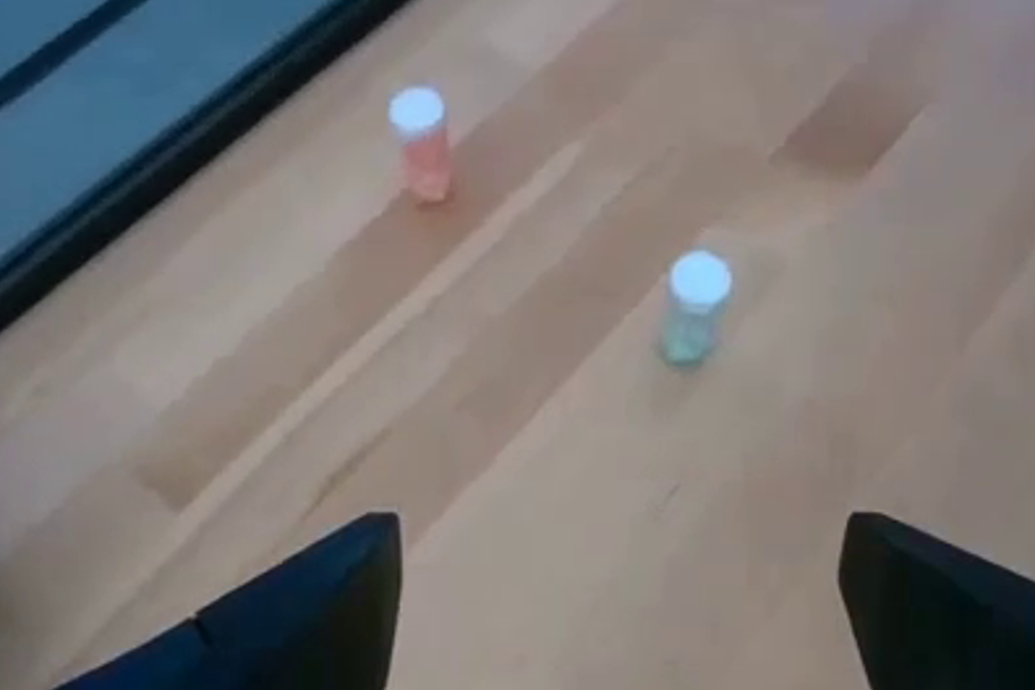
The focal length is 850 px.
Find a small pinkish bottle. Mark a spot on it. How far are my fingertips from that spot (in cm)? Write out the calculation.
Where the fingertips would meet: pixel (618, 563), depth ≈ 11.0 cm
Small pinkish bottle: pixel (414, 108), depth ≈ 40.8 cm
Ahead = object depth - fingertip depth = 40.8 - 11.0 = 29.8 cm
Right of the fingertips ≈ -7.1 cm
Down from the fingertips ≈ -16.8 cm
Distance = √(ahead² + right² + down²) = √(29.8² + (-7.1)² + (-16.8)²) = 34.9 cm
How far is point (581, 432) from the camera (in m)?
0.404
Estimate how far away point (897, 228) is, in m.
0.449
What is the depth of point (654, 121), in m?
0.483
